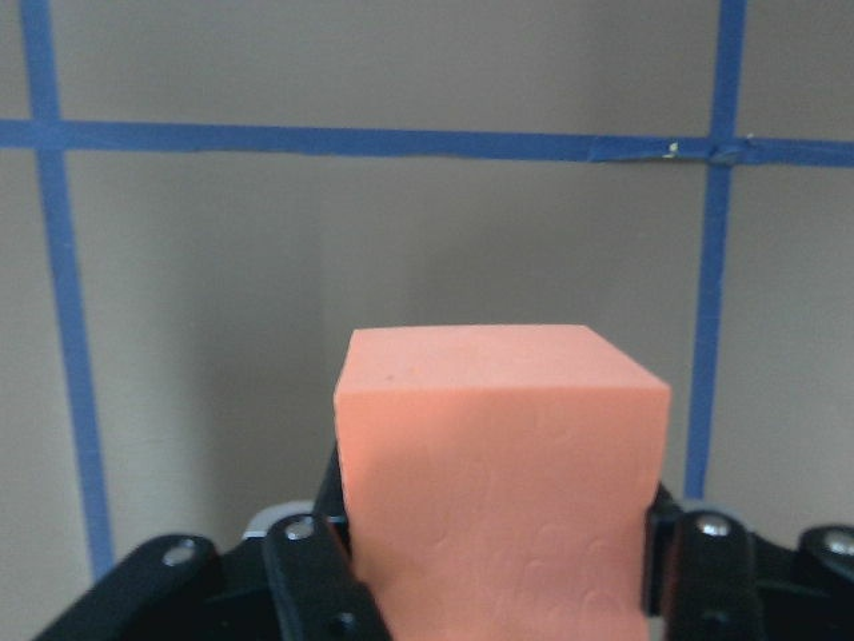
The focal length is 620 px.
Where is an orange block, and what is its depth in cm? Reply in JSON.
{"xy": [502, 446], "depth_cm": 11.5}
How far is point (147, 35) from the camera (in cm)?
21.8
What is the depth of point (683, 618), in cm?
7.8
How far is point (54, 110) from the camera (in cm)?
22.0
